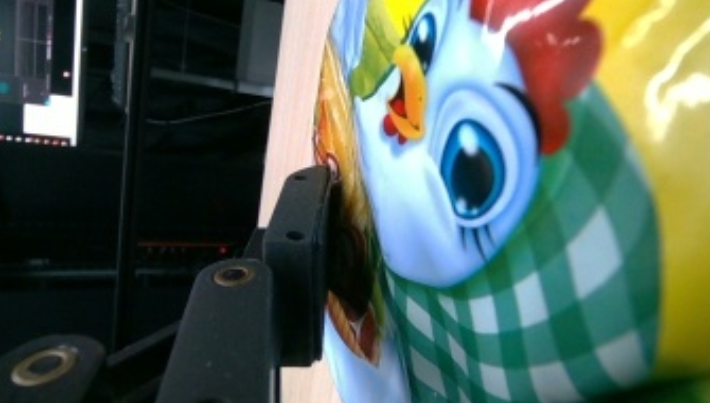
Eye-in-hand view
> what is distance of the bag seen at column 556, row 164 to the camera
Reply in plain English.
0.05 metres, roughly.
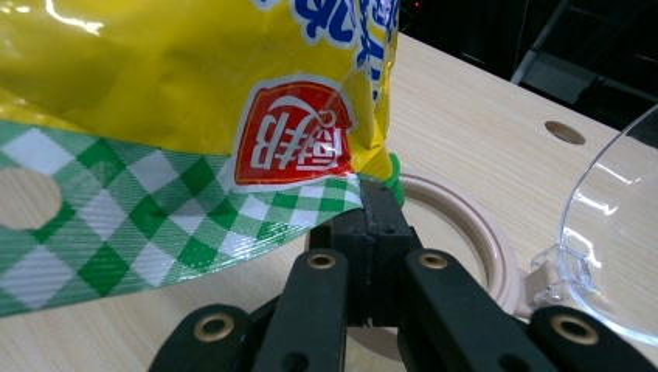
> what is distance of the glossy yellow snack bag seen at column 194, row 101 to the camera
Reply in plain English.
0.09 metres, roughly.
